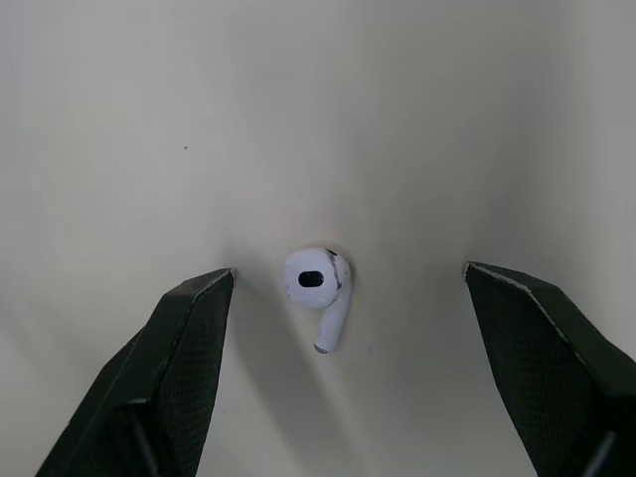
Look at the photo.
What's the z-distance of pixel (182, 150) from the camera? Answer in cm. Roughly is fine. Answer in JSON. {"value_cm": 10}
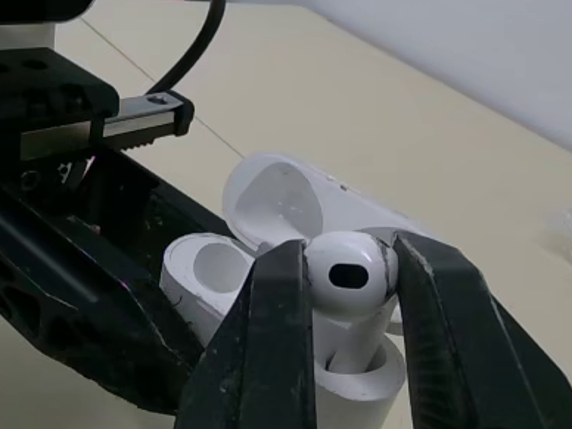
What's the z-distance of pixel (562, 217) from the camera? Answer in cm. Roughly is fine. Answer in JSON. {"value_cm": 50}
